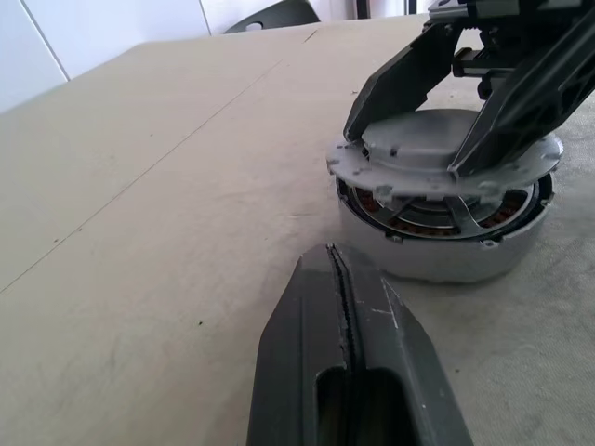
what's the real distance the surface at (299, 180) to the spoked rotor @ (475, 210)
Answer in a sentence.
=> The real-world distance between the surface at (299, 180) and the spoked rotor @ (475, 210) is approximately 4.9 in.
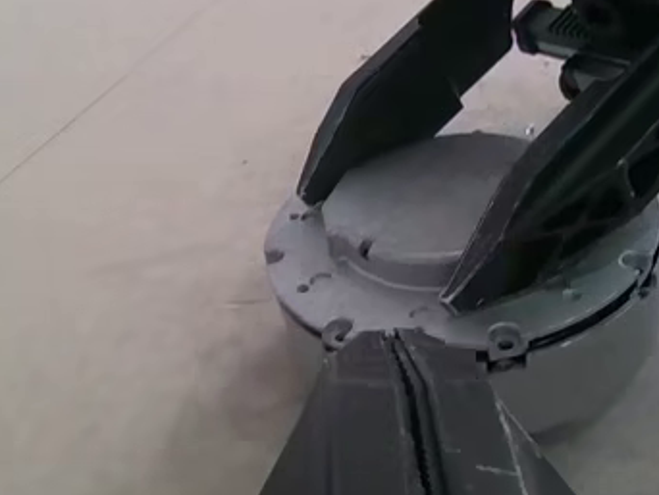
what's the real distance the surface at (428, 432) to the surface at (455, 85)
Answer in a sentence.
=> The real-world distance between the surface at (428, 432) and the surface at (455, 85) is approximately 5.5 in.
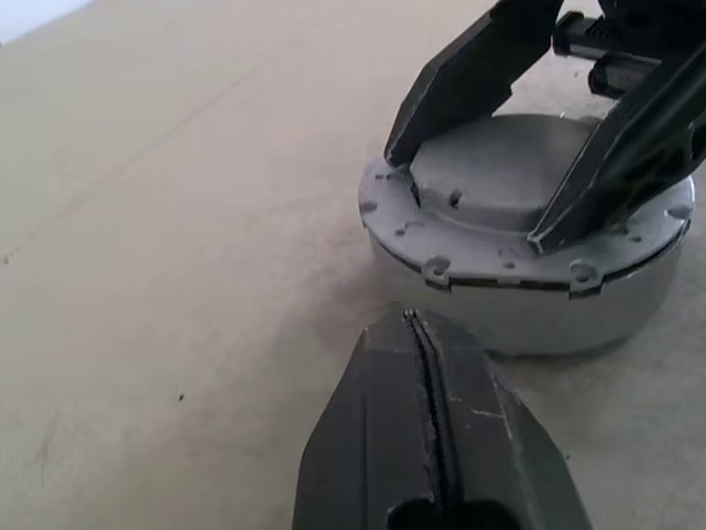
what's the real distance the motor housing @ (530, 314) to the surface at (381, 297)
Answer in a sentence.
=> The real-world distance between the motor housing @ (530, 314) and the surface at (381, 297) is approximately 2.3 in.
